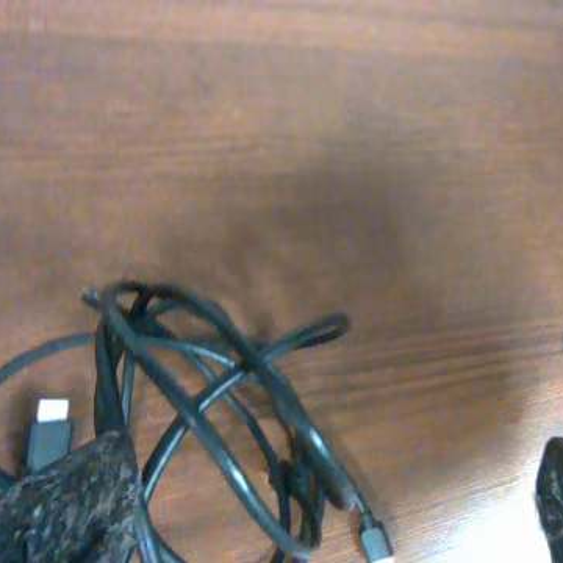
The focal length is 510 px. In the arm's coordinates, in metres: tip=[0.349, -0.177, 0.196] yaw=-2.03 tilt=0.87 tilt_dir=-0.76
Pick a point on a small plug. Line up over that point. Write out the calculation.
Small plug: at (50, 440)
Going straight down, the gripper lands at: (223, 468)
Gap right in the picture ≈ -0.086 m
Gap up in the picture ≈ 0.012 m
Picture right, in the arm's axes = (cos(yaw), sin(yaw)) = (cos(-2.03), sin(-2.03)) = (-0.443, -0.896)
Picture up, in the arm's axes = (-sin(yaw), cos(yaw)) = (0.896, -0.443)
Move = gap right · picture right + gap up · picture up = -0.086 · (-0.443, -0.896) + 0.012 · (0.896, -0.443) = (0.049, 0.072) m
Goal = tip + move = (0.349, -0.177) + (0.049, 0.072) = (0.398, -0.105) m
Length of the move = √(0.049² + 0.072²) = 0.087 m
Lined up before moving (within 0.02 m)? 0.087 ≥ 0.02, so no
